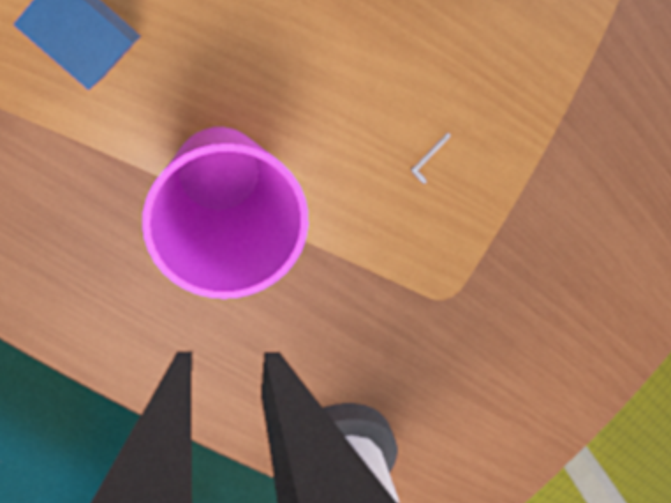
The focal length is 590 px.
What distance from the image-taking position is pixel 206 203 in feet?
1.118

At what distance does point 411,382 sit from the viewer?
1.441ft

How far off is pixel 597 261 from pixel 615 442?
1.696 metres

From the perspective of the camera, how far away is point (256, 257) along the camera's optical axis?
295 millimetres

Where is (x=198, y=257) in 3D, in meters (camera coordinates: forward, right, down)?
(0.292, -0.069, 0.003)

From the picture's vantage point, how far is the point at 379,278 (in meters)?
0.395

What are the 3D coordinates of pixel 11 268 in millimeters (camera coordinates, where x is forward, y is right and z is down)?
(335, -205, 12)

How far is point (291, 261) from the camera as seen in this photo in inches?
10.84

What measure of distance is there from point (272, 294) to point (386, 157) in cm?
11.5

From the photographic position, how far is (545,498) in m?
1.843

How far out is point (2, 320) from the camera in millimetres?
348

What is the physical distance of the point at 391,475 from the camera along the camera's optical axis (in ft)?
1.574
